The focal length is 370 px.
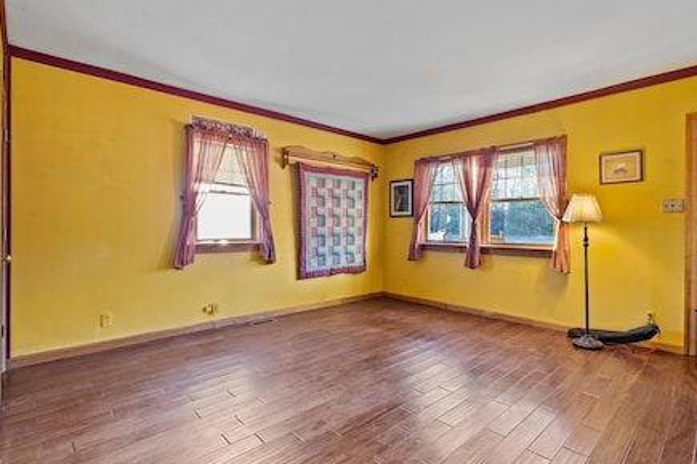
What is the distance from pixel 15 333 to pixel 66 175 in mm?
1328

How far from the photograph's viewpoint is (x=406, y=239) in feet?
18.3

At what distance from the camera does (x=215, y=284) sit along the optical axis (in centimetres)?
426

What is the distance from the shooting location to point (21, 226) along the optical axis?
3.30 m

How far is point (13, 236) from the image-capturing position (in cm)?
327

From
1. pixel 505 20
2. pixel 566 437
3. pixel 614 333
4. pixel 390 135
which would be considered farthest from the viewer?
pixel 390 135

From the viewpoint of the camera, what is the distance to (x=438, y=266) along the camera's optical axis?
5131 mm

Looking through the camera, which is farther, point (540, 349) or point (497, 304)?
point (497, 304)

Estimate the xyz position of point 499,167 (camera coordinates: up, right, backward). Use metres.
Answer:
(0.81, 1.91, -4.45)

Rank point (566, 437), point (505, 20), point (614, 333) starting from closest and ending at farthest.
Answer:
point (566, 437)
point (505, 20)
point (614, 333)

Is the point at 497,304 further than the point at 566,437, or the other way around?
the point at 497,304

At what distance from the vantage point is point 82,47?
314 centimetres

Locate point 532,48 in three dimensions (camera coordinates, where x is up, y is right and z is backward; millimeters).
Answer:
(1425, 1445, -2717)

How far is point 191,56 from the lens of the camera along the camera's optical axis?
3.16m

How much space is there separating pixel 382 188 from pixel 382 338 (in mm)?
2730

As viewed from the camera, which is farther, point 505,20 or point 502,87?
point 502,87

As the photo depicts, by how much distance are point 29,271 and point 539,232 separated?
485 centimetres

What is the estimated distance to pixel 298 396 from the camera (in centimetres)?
258

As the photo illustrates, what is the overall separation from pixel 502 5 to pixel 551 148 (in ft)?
6.94

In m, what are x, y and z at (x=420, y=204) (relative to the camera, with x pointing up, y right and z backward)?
(0.41, 1.08, -5.26)

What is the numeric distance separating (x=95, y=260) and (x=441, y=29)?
3.51 metres

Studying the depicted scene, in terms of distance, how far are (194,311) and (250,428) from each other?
2191mm

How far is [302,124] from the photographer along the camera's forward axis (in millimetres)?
4890
